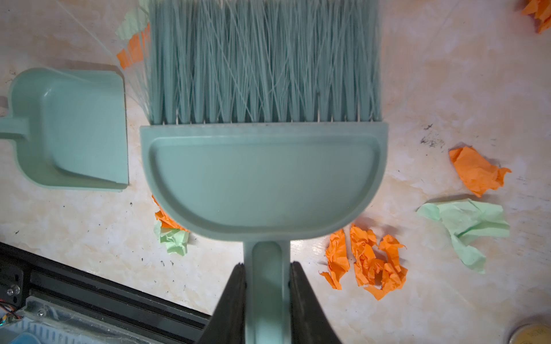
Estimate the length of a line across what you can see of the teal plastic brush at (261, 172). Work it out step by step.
Actual span ≈ 11.4 cm
Opposite edges: (145, 172), (383, 172)
Span in pixels = 383 - 145 = 238 px
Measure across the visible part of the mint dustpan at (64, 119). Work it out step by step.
Actual span ≈ 14.8 cm
Opposite edges: (62, 188), (67, 70)
Span in pixels = √((67 - 62)² + (188 - 70)²) = 118 px
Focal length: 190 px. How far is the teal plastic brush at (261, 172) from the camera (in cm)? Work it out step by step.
Distance = focal length × actual span / span in pixels = 190 × 11.4 / 238 = 9.1 cm
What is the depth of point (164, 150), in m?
0.094
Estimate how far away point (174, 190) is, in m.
0.094
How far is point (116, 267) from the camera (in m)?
0.284
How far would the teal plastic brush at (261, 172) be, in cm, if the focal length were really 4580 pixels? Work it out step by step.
Distance = focal length × actual span / span in pixels = 4580 × 11.4 / 238 = 219.4 cm
